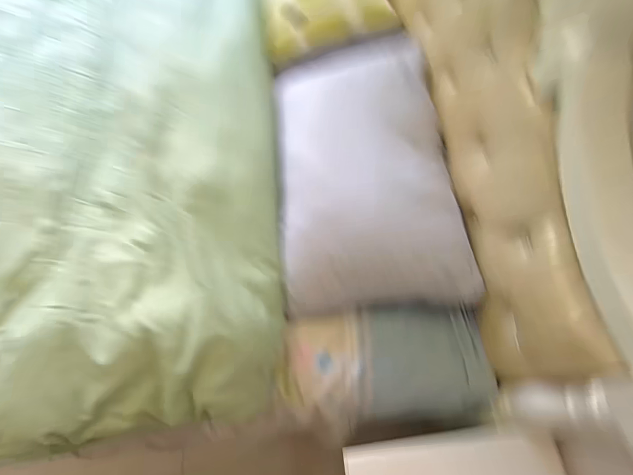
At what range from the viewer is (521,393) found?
62.2 centimetres

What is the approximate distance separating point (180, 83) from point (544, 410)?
3.494 ft

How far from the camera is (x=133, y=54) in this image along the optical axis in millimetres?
938

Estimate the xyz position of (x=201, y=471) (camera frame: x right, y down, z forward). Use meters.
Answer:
(-0.363, 0.739, 1.062)

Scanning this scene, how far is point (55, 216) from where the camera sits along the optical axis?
2.480 ft

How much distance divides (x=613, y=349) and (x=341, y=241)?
434 mm

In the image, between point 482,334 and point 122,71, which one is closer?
point 482,334

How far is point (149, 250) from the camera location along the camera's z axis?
669mm

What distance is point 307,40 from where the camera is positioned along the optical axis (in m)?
0.966

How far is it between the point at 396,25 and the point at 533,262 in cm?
74.8

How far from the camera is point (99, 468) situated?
948 mm

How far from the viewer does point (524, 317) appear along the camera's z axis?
1.892 feet

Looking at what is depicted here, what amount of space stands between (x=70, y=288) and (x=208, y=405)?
1.112ft

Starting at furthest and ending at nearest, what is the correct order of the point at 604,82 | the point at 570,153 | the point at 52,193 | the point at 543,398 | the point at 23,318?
the point at 52,193, the point at 23,318, the point at 543,398, the point at 570,153, the point at 604,82

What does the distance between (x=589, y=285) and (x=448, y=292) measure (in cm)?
23.3

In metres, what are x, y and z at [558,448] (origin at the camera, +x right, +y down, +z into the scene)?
(0.458, 0.399, 0.636)

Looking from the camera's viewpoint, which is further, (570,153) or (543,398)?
(543,398)

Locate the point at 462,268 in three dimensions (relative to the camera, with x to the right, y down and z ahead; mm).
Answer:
(275, 58, 636)

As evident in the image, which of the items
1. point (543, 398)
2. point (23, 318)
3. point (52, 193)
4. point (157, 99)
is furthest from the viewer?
point (157, 99)

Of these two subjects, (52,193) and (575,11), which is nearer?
(575,11)

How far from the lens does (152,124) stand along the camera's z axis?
83.1 cm

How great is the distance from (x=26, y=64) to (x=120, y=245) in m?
0.740

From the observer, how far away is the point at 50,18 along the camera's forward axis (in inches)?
42.32
